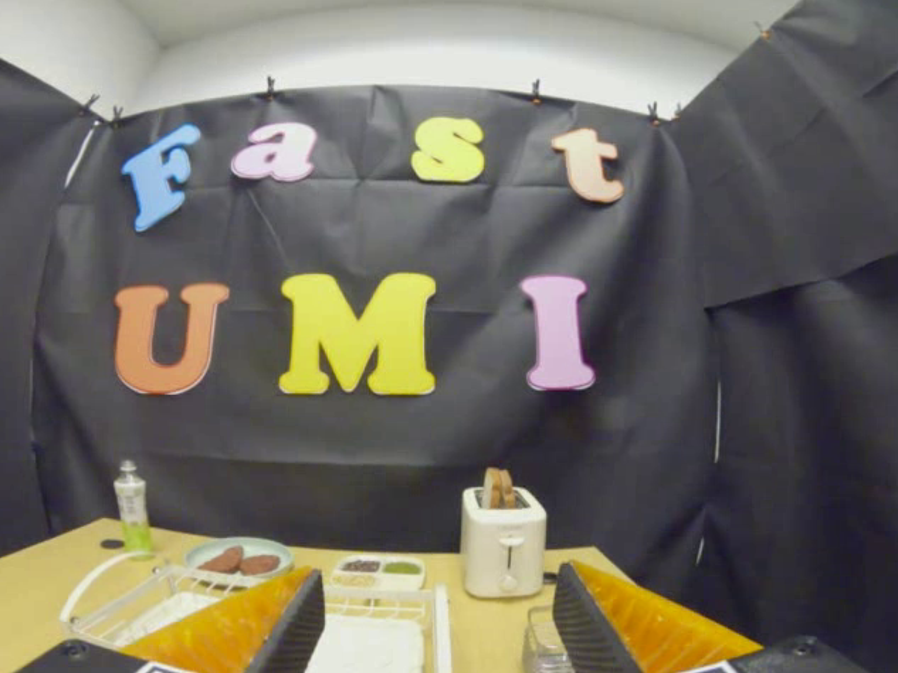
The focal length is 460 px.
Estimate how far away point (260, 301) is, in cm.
97.0
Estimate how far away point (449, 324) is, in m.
1.021
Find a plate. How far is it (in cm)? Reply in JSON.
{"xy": [251, 544], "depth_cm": 81.7}
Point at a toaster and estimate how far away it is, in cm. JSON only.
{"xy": [504, 530], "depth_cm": 64.2}
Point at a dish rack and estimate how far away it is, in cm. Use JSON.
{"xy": [176, 591], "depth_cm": 52.3}
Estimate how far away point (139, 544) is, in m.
0.661
